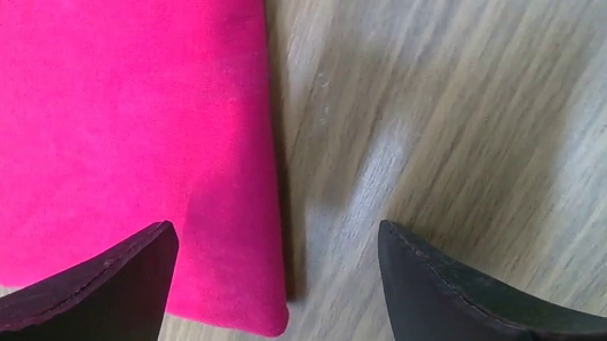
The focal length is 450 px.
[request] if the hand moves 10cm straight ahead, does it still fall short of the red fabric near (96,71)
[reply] no
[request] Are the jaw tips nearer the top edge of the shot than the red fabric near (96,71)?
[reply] no
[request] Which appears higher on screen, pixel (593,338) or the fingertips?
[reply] the fingertips
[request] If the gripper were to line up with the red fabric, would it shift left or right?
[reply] left
